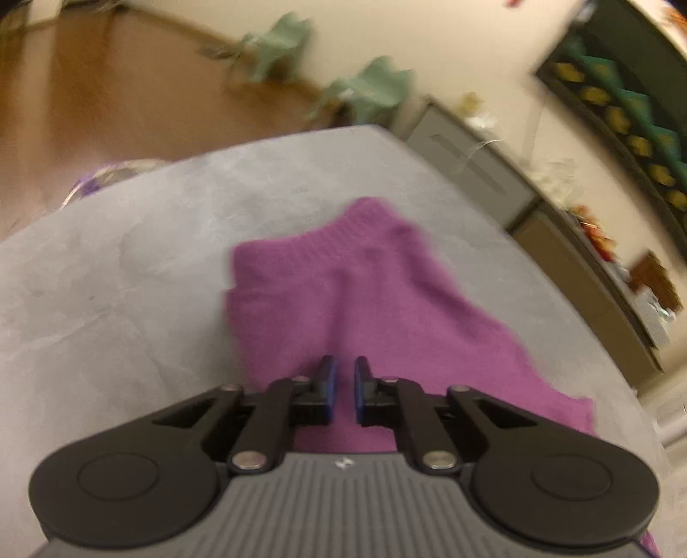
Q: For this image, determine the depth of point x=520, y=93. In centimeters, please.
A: Somewhere near 119.9 centimeters.
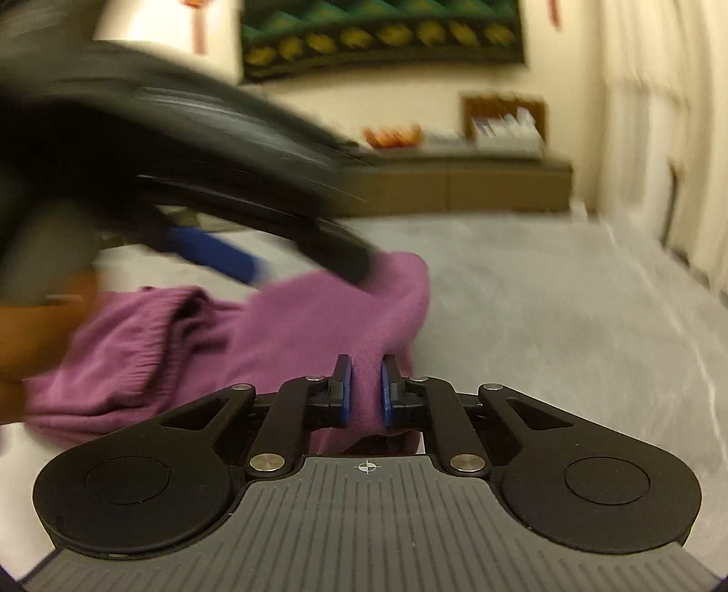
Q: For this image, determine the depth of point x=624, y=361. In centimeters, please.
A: Somewhere near 24.0 centimeters.
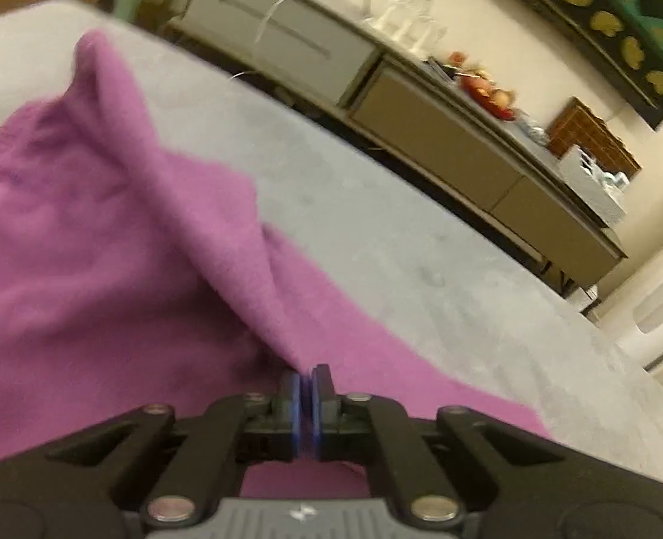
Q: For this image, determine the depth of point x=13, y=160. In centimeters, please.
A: Somewhere near 21.0 centimeters.
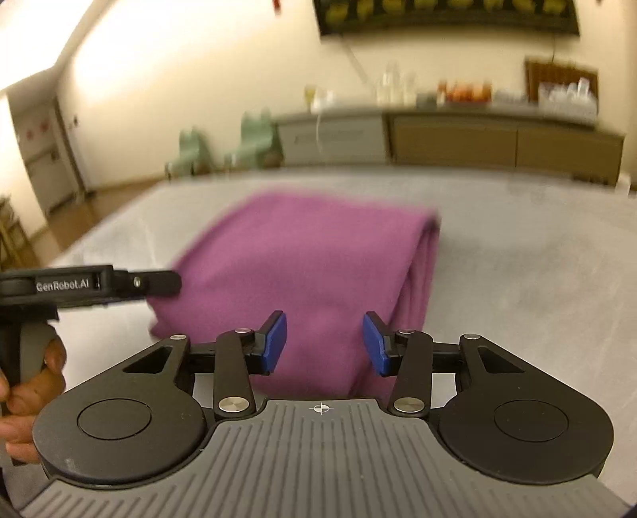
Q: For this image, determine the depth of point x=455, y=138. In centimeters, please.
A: Somewhere near 114.4 centimeters.
